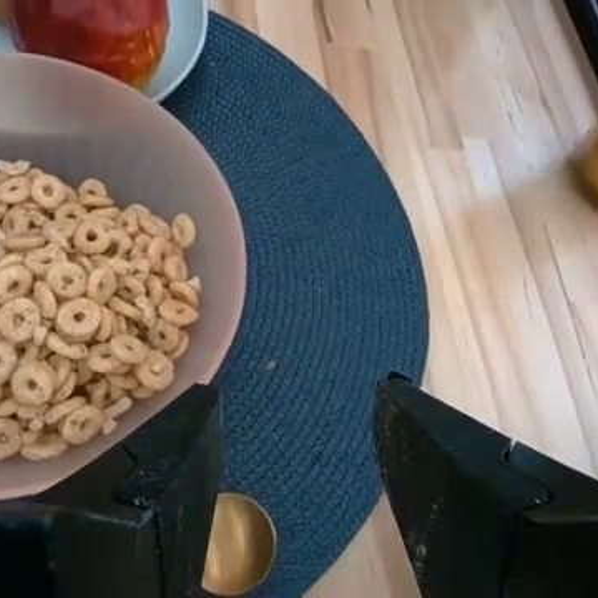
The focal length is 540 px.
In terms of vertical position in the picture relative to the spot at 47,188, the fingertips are further down.
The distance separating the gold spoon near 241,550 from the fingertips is 5.8 in.
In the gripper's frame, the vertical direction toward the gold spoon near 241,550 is down.
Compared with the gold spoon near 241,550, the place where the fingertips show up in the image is higher.
